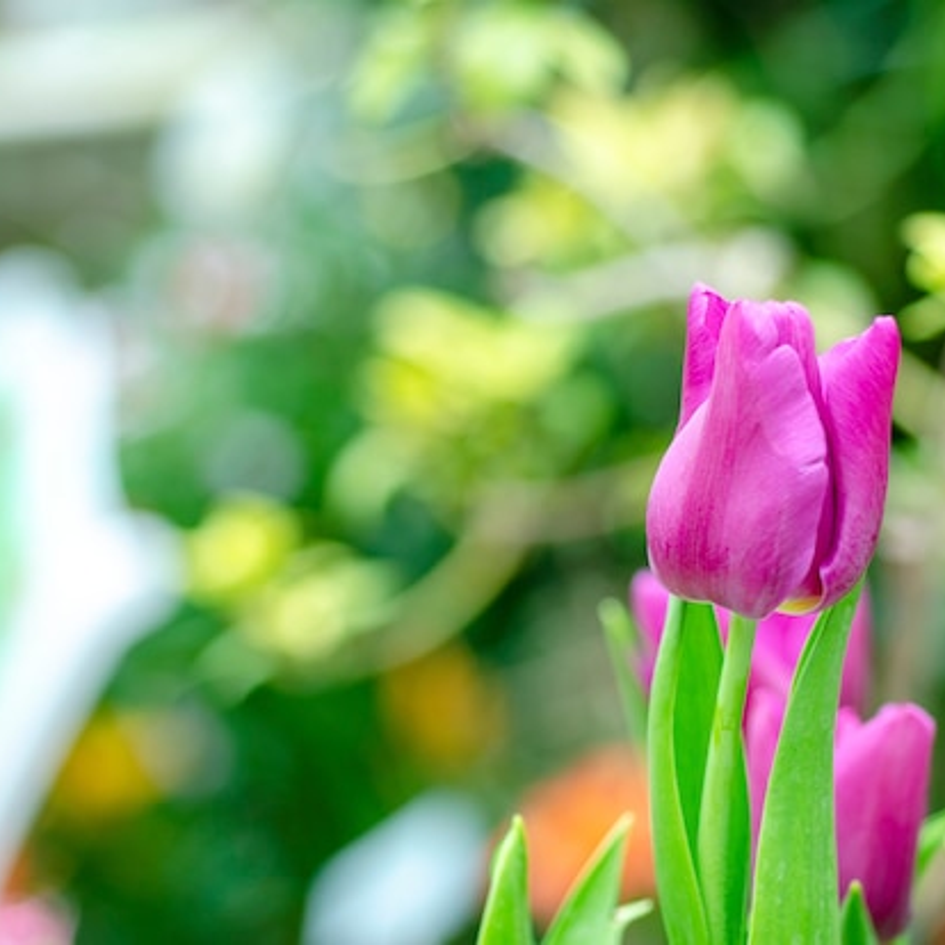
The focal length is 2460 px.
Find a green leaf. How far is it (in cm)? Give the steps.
Location: (695, 706)
Endpoints: (690, 847), (699, 603)
Span in pixels = √((699 − 690)² + (847 − 603)²) = 244 px
Real span ≈ 4.8 cm
Distance from the camera = focal length × real span ÷ span in pixels = 2460 × 4.8 ÷ 244 = 48.4 cm
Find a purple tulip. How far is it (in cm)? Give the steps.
Location: (772, 459)
Endpoints: (745, 615), (802, 307)
Span in pixels = √((802 − 745)² + (615 − 307)²) = 313 px
Real span ≈ 5.7 cm
Distance from the camera = focal length × real span ÷ span in pixels = 2460 × 5.7 ÷ 313 = 44.8 cm
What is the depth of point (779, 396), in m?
0.449
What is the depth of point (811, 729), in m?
0.455
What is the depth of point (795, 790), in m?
0.457
